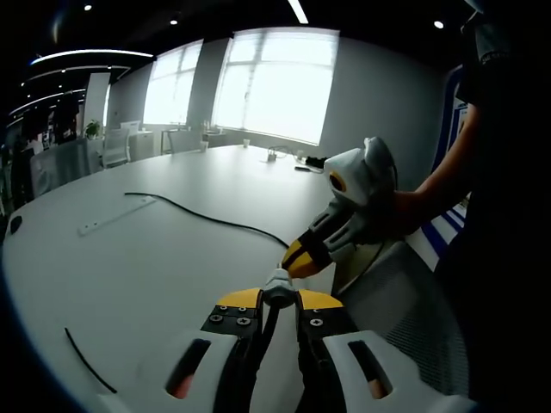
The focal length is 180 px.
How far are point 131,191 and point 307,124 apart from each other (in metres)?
2.380

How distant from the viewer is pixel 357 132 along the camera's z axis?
6.825ft

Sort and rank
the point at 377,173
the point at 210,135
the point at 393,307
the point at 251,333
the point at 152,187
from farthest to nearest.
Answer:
the point at 210,135 → the point at 152,187 → the point at 393,307 → the point at 377,173 → the point at 251,333

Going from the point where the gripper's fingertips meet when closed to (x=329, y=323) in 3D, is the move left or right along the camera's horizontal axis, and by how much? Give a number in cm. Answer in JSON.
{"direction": "right", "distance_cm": 2.0}

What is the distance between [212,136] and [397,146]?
2.654m

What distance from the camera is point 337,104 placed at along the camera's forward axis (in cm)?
204.9

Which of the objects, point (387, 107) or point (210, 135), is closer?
point (387, 107)

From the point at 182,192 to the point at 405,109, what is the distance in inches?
103.05

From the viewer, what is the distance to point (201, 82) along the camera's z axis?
2.633 metres

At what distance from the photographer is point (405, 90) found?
1597 millimetres

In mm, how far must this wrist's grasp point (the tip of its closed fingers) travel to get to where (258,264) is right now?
269

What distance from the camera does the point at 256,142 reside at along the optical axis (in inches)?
105.03

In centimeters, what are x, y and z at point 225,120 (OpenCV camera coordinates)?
(-93.6, -153.1, 281.7)

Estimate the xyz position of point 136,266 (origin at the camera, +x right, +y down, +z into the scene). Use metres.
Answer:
(-0.287, 0.116, 0.271)

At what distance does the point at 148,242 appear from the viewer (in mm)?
343

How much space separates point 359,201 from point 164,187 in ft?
2.311

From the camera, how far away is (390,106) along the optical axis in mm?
1771

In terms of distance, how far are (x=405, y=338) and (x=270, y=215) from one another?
0.503m

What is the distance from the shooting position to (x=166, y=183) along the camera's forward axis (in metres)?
0.659

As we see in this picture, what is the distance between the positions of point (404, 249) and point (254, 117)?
2.884 meters

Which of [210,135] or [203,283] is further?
[210,135]

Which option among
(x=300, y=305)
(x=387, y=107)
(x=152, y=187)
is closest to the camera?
(x=300, y=305)

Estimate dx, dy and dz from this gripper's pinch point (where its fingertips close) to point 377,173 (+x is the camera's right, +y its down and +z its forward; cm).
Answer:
(10.3, -9.7, 5.8)

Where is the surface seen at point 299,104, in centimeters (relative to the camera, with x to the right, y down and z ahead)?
(29.3, -150.3, 231.2)

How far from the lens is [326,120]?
7.177ft

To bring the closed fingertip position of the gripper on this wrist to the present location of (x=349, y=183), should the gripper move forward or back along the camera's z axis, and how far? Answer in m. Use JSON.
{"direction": "forward", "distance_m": 0.073}
